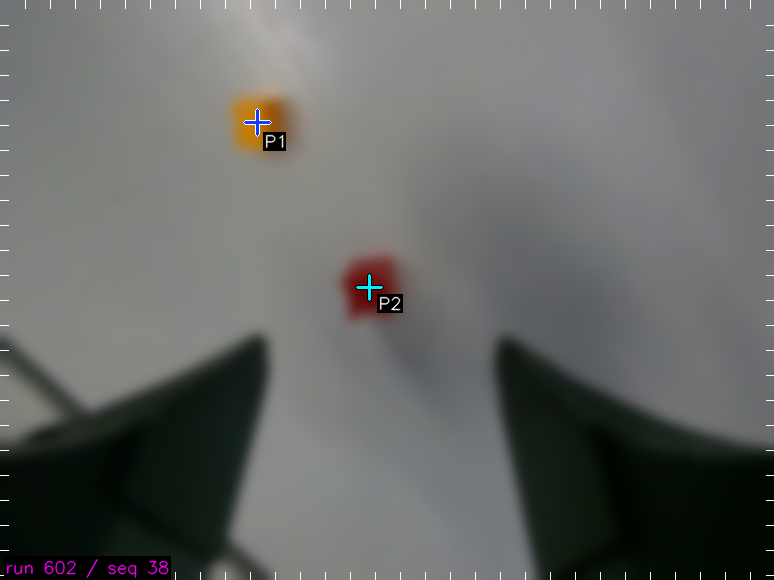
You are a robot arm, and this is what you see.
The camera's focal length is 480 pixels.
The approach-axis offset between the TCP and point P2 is 3.1 cm.
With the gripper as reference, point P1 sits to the left.
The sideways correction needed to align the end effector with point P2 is 0.5 cm left.
